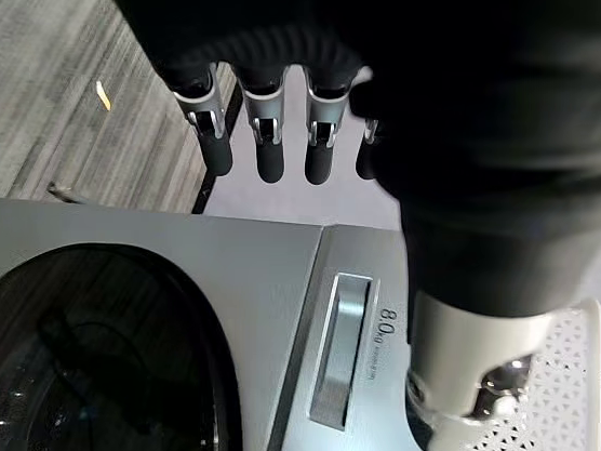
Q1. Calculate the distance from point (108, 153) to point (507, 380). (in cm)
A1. Best guess: 93.0cm.

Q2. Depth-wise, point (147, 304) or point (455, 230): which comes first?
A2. Should be point (455, 230).

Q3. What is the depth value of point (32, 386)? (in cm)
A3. The depth is 40.9cm.

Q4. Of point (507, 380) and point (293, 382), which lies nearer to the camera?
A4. It looks like point (507, 380) is nearer.

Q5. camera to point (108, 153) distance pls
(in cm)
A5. Point (108, 153) sits about 83.2cm away.

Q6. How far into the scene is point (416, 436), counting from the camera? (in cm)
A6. 10.7cm, roughly.

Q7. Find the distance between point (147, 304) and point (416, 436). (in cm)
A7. They're about 32.7cm apart.

